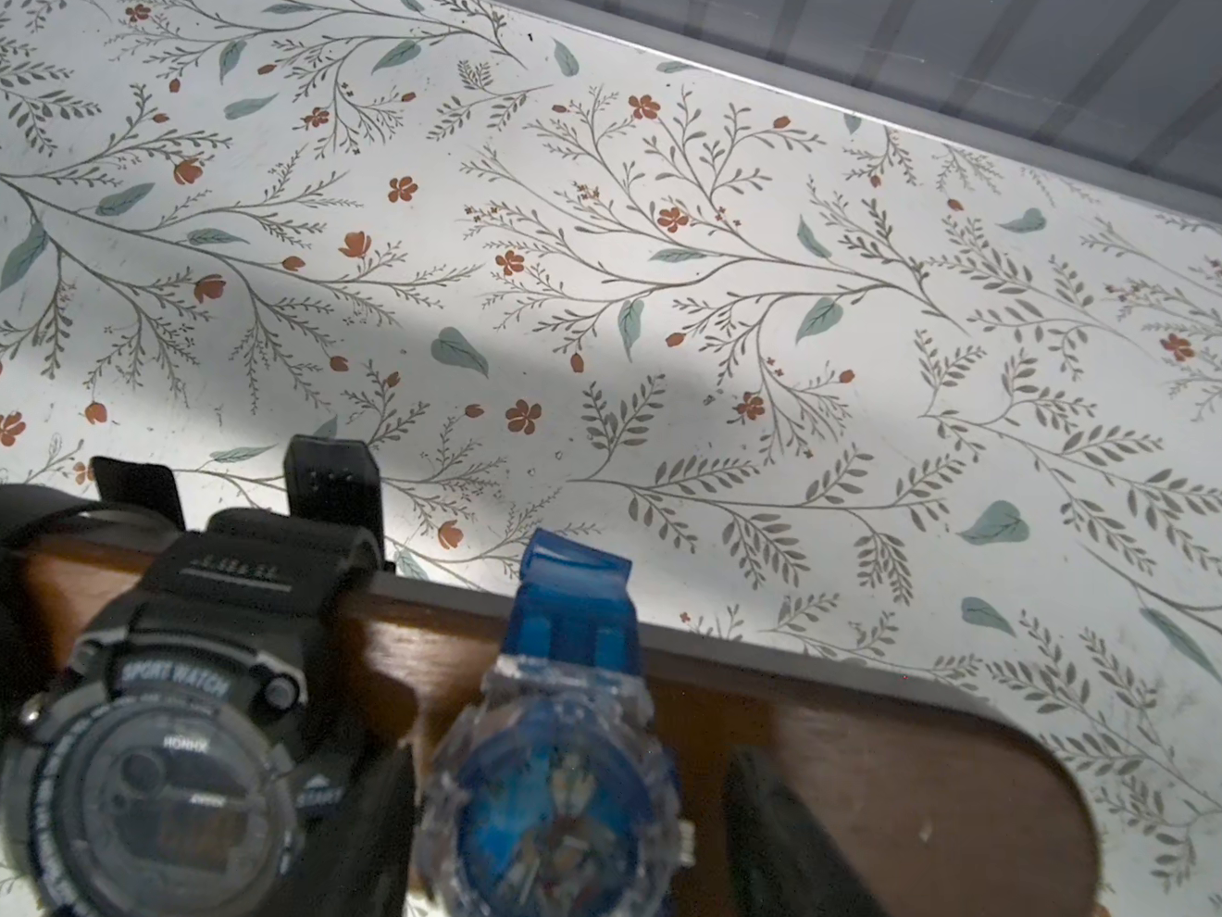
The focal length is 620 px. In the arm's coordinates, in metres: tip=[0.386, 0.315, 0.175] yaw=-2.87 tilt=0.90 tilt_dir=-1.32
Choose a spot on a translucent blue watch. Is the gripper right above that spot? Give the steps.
Translucent blue watch: at (553, 821)
Going straight down, the gripper lands at: (581, 787)
Error right in the image ≈ -0.004 m
Error up in the image ≈ -0.003 m
Image right, in the arm's axes = (cos(yaw), sin(yaw)) = (cos(-2.87), sin(-2.87)) = (-0.963, -0.268)
Image up, in the arm's axes = (-sin(yaw), cos(yaw)) = (0.268, -0.963)
Move = error right * image right + error up * image up = -0.004 * (-0.963, -0.268) + (-0.003) * (0.268, -0.963) = (0.003, 0.004) m
Goal = tip + move = (0.386, 0.315) + (0.003, 0.004) = (0.389, 0.319) m
Distance to move = sqrt(0.003^2 + 0.004^2) = 0.005 m
Lined up (within 0.02 m)? 0.005 < 0.02, so yes
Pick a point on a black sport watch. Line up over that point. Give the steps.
Black sport watch: at (158, 799)
Going straight down, the gripper lands at: (581, 787)
Error right in the image ≈ -0.062 m
Error up in the image ≈ -0.002 m
Image right, in the arm's axes = (cos(yaw), sin(yaw)) = (cos(-2.87), sin(-2.87)) = (-0.963, -0.268)
Image up, in the arm's axes = (-sin(yaw), cos(yaw)) = (0.268, -0.963)
Move = error right * image right + error up * image up = -0.062 * (-0.963, -0.268) + (-0.002) * (0.268, -0.963) = (0.059, 0.019) m
Goal = tip + move = (0.386, 0.315) + (0.059, 0.019) = (0.445, 0.334) m
Distance to move = sqrt(0.059^2 + 0.019^2) = 0.062 m
Already lined up (within 0.02 m)? 0.062 >= 0.02, so no
